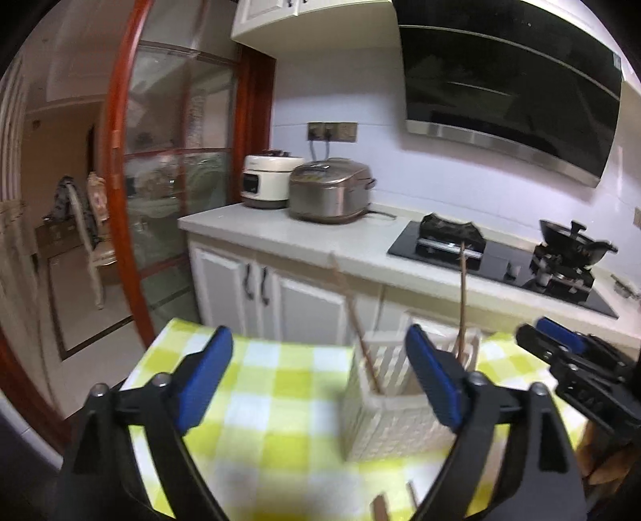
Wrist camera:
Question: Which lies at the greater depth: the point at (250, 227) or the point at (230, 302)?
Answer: The point at (230, 302).

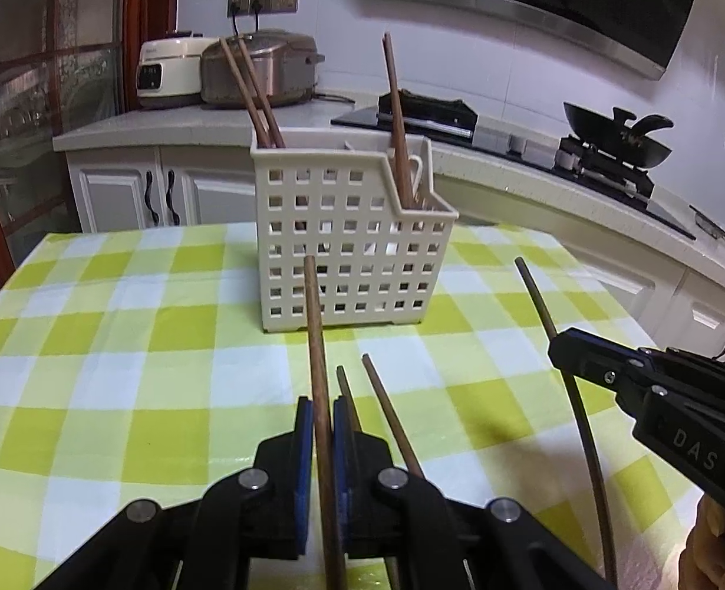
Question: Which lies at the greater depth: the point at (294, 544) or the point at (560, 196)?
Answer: The point at (560, 196).

